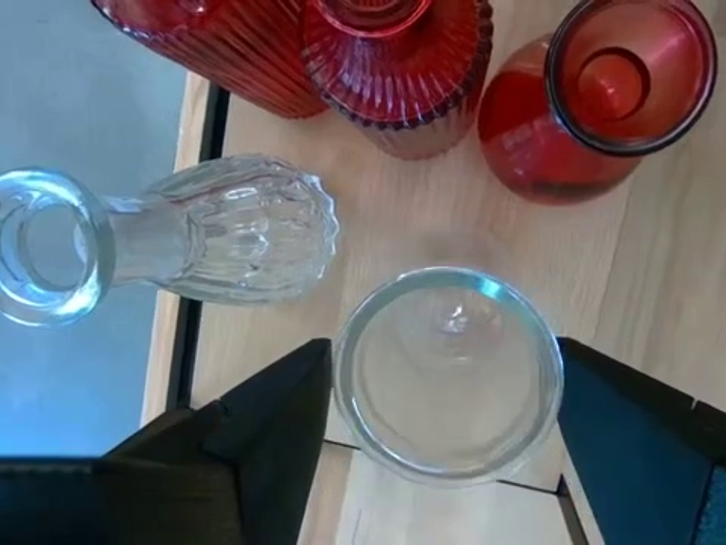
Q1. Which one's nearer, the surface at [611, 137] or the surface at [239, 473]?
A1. the surface at [239, 473]

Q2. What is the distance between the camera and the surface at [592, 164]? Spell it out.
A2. one hundred sixty-four millimetres

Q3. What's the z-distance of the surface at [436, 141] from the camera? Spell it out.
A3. one hundred eighty-six millimetres

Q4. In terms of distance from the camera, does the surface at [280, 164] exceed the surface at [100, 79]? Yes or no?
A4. no

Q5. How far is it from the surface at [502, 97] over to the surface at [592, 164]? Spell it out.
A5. forty-two millimetres

